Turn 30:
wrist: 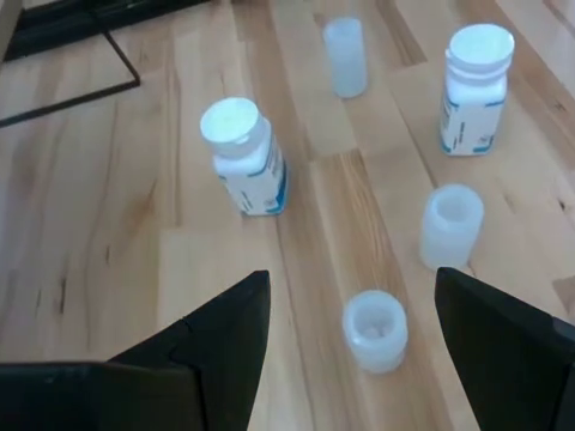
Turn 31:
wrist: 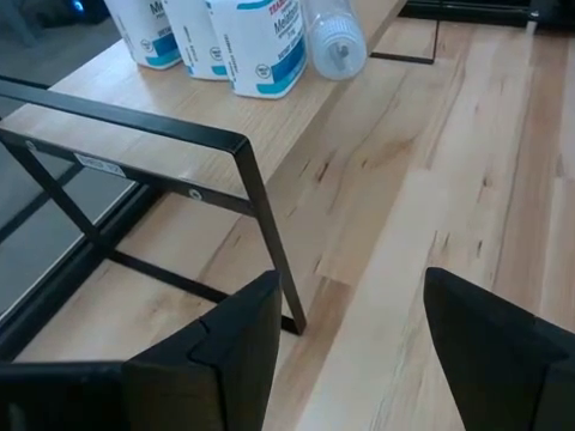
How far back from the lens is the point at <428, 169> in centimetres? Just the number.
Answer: 37.6
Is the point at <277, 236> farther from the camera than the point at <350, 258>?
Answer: No.
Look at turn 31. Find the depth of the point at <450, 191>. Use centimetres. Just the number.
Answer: 35.3
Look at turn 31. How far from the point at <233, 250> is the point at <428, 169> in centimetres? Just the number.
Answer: 20.5
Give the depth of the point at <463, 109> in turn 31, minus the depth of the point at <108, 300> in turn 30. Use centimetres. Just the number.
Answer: 12.5
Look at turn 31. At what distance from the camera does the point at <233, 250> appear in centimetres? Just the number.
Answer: 35.0
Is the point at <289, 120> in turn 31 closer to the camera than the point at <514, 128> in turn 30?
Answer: Yes.
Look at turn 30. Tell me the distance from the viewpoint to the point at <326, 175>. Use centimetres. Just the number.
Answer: 31.3
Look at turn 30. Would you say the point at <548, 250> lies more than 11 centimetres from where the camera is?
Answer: Yes.
